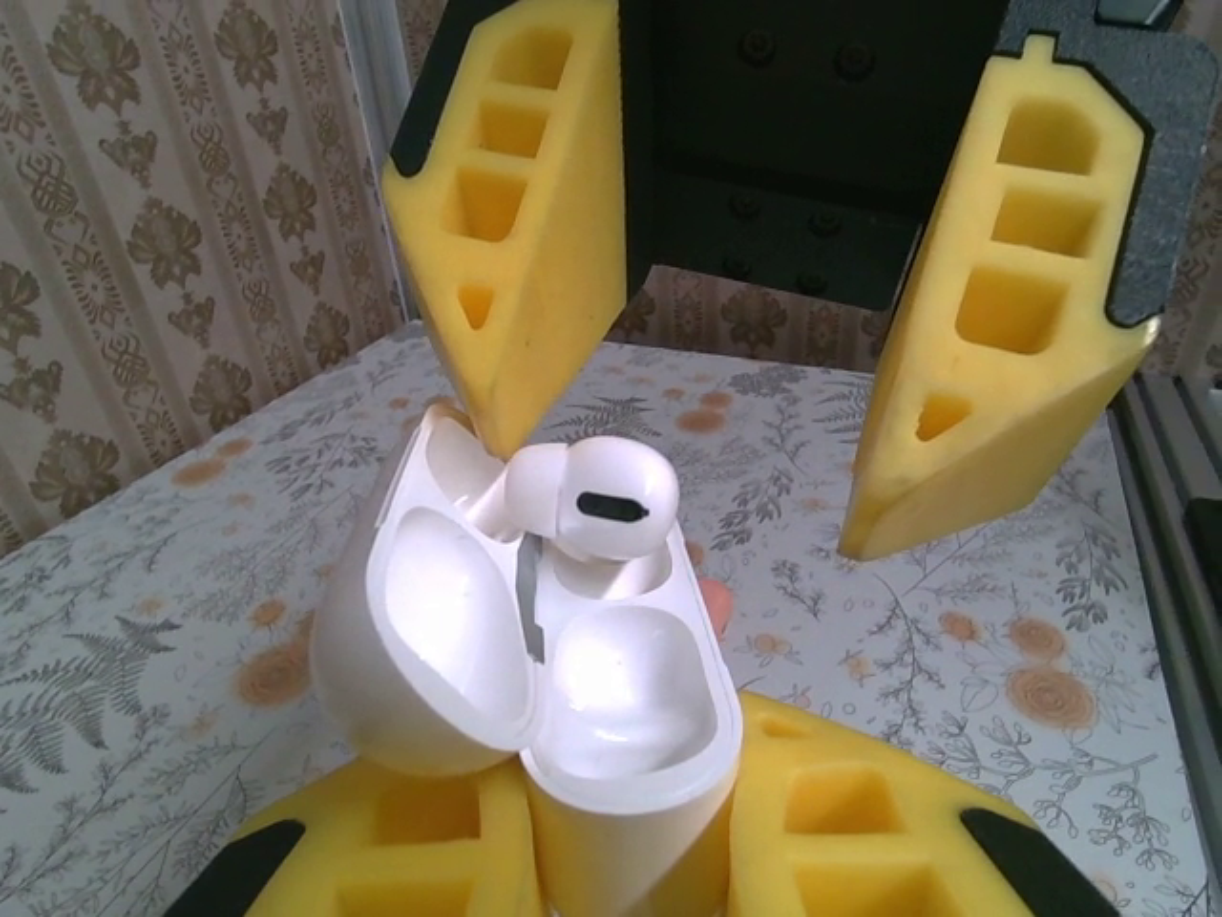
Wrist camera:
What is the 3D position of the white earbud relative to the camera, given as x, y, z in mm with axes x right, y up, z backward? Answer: -2, -5, -88
